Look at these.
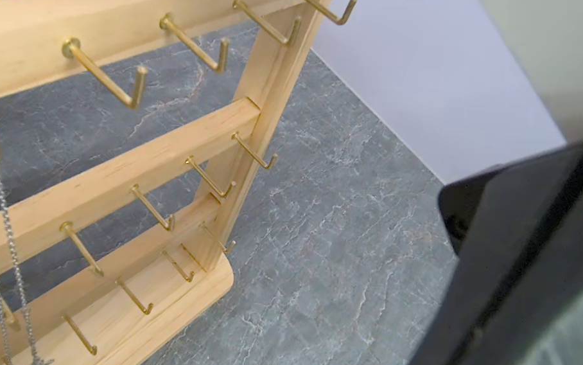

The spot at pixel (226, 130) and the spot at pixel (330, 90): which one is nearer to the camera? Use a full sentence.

The nearer to the camera, of the spot at pixel (226, 130) and the spot at pixel (330, 90), is the spot at pixel (226, 130).

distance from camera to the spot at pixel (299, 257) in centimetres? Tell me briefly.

The depth of the spot at pixel (299, 257) is 46.5 cm.

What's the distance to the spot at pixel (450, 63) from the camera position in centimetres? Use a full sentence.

From where the picture was taken, the spot at pixel (450, 63) is about 66.0 cm away.

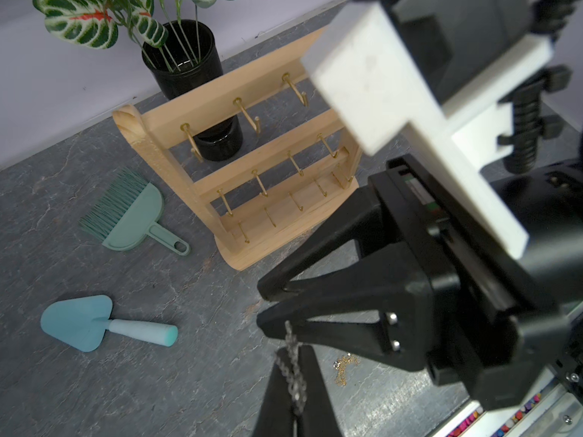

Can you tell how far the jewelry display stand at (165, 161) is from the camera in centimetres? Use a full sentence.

The jewelry display stand at (165, 161) sits 18.1 cm from the camera.

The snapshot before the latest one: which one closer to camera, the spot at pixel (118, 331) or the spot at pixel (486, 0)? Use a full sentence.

Of the spot at pixel (118, 331) and the spot at pixel (486, 0), the camera is closer to the spot at pixel (486, 0).

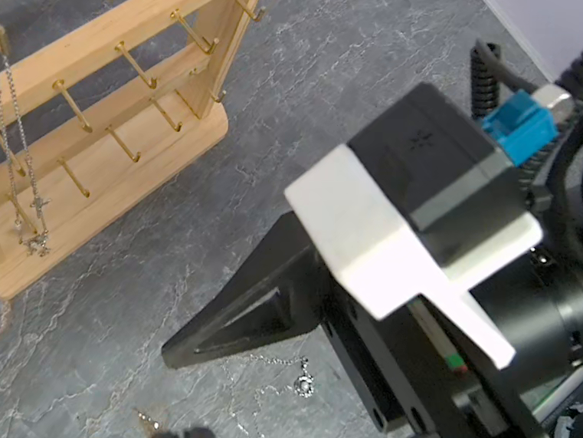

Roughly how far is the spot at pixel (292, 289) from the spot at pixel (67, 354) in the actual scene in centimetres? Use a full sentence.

The vector from the spot at pixel (292, 289) to the spot at pixel (67, 354) has a length of 25.3 cm.

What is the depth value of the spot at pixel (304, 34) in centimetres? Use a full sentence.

The spot at pixel (304, 34) lies at roughly 54.5 cm from the camera.

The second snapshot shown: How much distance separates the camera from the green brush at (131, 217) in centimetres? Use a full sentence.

Looking through the camera, the green brush at (131, 217) is about 43.1 cm away.

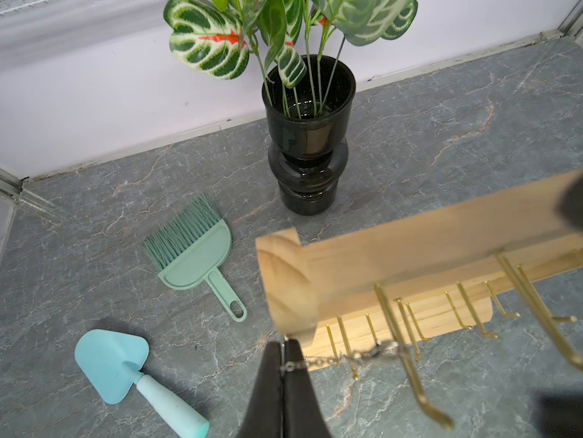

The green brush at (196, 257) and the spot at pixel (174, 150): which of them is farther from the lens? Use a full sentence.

In this photo, of the green brush at (196, 257) and the spot at pixel (174, 150), the more distant one is the spot at pixel (174, 150).

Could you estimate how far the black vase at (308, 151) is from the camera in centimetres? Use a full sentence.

In camera coordinates, the black vase at (308, 151) has a depth of 26.2 cm.

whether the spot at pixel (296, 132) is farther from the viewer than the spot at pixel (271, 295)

yes

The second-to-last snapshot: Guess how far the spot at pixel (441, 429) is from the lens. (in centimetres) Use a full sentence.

The distance from the camera to the spot at pixel (441, 429) is 16.8 cm.

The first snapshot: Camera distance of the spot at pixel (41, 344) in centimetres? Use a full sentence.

From the lens, the spot at pixel (41, 344) is about 29.4 cm away.

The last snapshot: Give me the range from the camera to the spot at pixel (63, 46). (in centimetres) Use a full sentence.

Looking through the camera, the spot at pixel (63, 46) is about 33.2 cm away.

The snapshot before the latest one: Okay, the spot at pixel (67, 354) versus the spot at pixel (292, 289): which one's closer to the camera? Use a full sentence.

Depth-wise, of the spot at pixel (67, 354) and the spot at pixel (292, 289), the nearer is the spot at pixel (292, 289).

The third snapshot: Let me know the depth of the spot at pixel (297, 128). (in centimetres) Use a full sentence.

Measured from the camera, the spot at pixel (297, 128) is 50.5 cm away.

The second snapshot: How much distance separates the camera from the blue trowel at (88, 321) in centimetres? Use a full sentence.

Judging by eye, the blue trowel at (88, 321) is 37.7 cm from the camera.

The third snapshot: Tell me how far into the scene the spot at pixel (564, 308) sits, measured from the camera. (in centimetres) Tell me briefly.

The spot at pixel (564, 308) sits 19.6 cm from the camera.

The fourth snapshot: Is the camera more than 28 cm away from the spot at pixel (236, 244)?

yes

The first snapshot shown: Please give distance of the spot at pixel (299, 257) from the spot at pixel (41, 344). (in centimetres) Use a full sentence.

The spot at pixel (41, 344) lies at a distance from the spot at pixel (299, 257) of about 26.2 cm.

